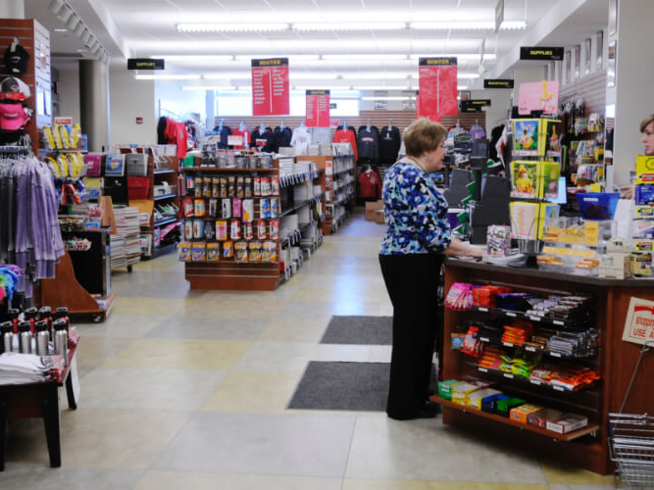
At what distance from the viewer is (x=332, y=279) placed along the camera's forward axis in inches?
357

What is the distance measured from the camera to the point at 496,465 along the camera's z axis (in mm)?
3632

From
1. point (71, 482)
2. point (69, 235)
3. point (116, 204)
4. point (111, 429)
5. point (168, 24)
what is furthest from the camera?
point (168, 24)

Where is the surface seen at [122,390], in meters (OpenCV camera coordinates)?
(-1.33, 0.94, 4.82)

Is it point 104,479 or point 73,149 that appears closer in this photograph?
point 104,479

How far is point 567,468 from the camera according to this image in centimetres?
360

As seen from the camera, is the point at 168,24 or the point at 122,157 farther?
the point at 168,24

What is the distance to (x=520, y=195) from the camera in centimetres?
384

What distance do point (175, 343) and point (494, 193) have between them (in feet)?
9.75

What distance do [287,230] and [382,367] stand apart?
13.8ft

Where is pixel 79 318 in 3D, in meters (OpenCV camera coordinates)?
(-2.32, 0.69, 6.98)

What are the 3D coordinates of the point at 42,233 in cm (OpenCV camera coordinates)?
(-194, -8, 508)

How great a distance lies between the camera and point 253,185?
8.21 m

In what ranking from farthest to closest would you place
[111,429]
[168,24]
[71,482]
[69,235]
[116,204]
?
[168,24], [116,204], [69,235], [111,429], [71,482]

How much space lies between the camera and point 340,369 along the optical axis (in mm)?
5265

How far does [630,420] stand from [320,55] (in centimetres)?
1455

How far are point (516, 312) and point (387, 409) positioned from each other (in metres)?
1.05

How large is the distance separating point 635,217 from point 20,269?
367 cm

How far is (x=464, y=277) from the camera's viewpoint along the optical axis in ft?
13.9

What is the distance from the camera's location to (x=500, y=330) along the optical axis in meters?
3.93

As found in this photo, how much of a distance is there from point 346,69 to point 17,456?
17.2 meters

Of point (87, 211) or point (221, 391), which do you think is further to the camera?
point (87, 211)

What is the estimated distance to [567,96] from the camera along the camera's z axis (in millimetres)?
13097
